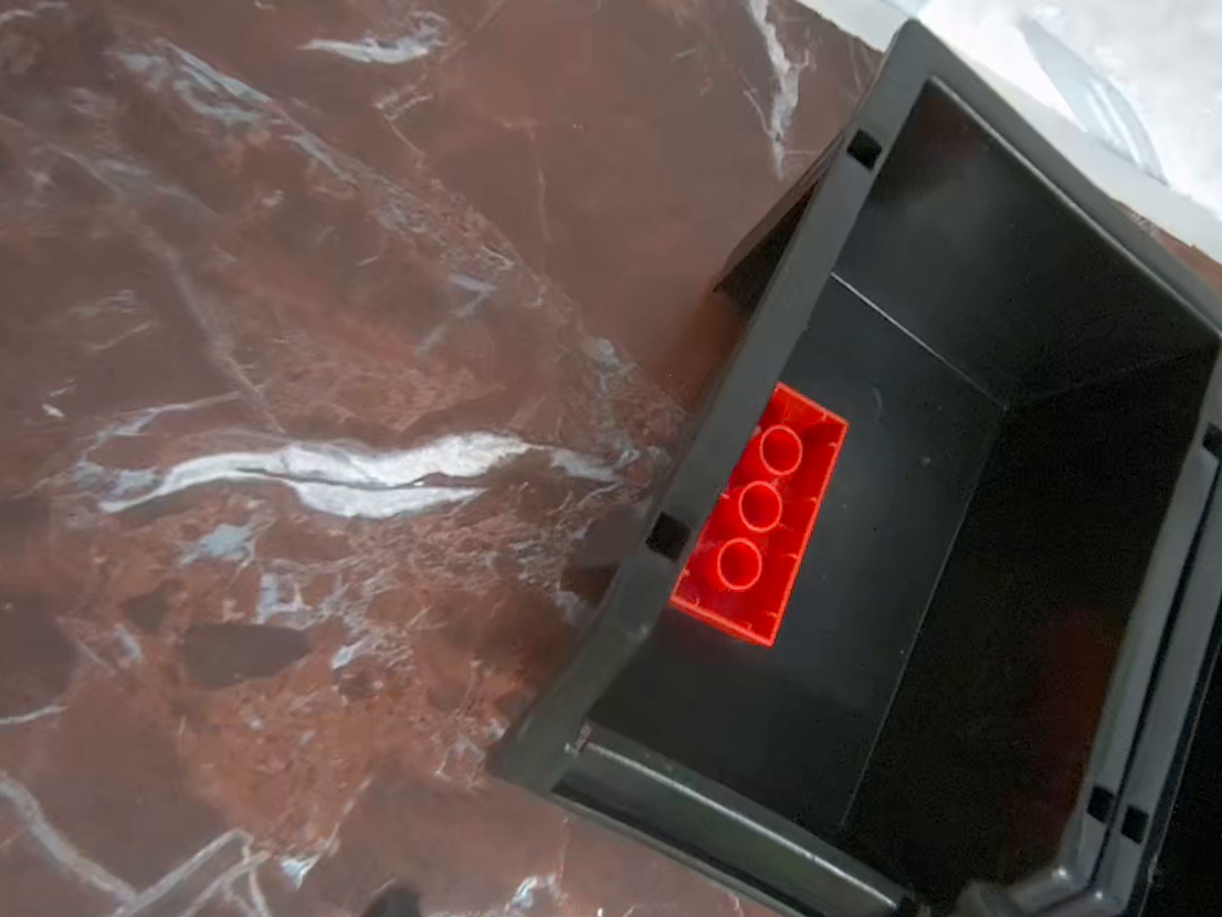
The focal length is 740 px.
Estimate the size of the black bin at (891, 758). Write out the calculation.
True span ≈ 18.0 cm
Edge pixels: (758, 894), (1097, 192)
Span in the image = sqrt((1097 - 758)^2 + (894 - 192)^2) = 780 px
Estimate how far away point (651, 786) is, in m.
0.168
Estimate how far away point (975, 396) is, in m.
0.256
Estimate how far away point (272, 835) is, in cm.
18.1
